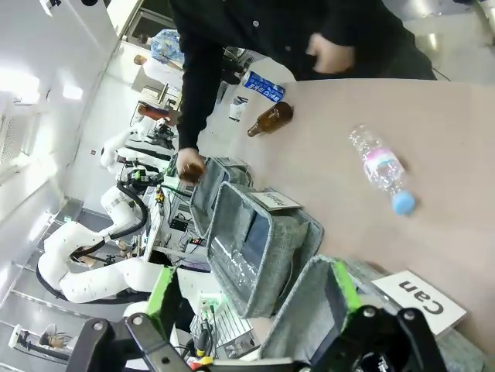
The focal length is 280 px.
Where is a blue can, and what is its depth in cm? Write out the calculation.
Location: (264, 84)
Edges: (247, 78), (283, 97)
Size in pixels = sqrt((283 - 247)^2 + (97 - 78)^2) = 41 px
Physical size: about 12.1 cm
Depth = focal length * physical size / size in pixels = 280 * 12.1 / 41 = 82.6 cm
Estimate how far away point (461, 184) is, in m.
0.28
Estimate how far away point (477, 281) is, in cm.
22.9
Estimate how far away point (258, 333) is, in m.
0.57
